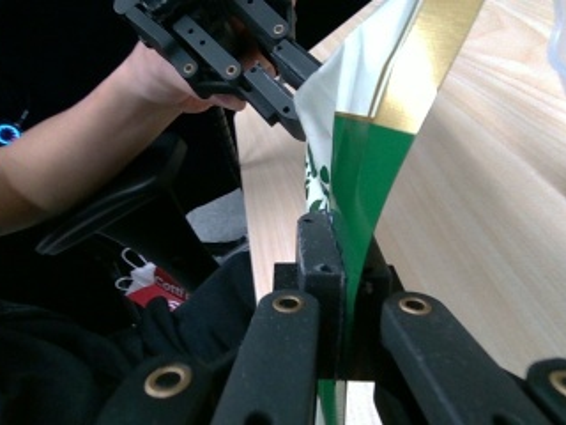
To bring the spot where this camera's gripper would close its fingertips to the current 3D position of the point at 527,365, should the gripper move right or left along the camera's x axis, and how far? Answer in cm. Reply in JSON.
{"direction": "right", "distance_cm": 8.8}

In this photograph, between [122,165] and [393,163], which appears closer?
[393,163]

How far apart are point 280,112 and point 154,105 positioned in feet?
0.565

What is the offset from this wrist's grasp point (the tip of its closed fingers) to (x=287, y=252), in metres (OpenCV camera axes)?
(-0.008, 0.023, 0.172)

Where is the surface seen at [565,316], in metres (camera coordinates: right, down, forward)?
(0.117, 0.043, 0.156)

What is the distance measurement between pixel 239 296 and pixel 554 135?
26.4cm

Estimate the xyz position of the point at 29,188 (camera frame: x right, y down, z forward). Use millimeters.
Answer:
(-259, -24, 396)

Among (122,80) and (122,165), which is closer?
(122,80)

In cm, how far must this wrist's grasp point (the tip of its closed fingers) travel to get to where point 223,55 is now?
12.4

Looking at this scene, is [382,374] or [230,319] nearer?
[382,374]

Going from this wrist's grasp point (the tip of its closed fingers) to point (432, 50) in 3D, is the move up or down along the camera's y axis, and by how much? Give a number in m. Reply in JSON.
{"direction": "up", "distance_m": 0.034}

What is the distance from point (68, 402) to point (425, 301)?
0.308 m

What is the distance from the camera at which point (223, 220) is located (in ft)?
5.015

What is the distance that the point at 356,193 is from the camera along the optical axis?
0.076m

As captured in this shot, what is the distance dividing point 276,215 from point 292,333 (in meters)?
0.256

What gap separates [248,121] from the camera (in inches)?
18.38

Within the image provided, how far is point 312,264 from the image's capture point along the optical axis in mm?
82

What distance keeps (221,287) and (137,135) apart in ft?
0.525

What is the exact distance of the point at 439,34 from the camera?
0.208ft

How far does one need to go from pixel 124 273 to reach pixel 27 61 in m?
0.662

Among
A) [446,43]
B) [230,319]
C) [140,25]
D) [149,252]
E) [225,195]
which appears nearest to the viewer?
[446,43]

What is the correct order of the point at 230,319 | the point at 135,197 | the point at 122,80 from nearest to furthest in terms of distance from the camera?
1. the point at 122,80
2. the point at 230,319
3. the point at 135,197

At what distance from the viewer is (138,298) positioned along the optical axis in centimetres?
122.2

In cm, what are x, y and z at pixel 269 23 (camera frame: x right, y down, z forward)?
(-0.7, -9.4, 19.1)

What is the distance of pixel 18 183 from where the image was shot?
0.394 metres

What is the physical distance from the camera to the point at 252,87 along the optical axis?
0.196m

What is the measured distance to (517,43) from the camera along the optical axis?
0.873 ft
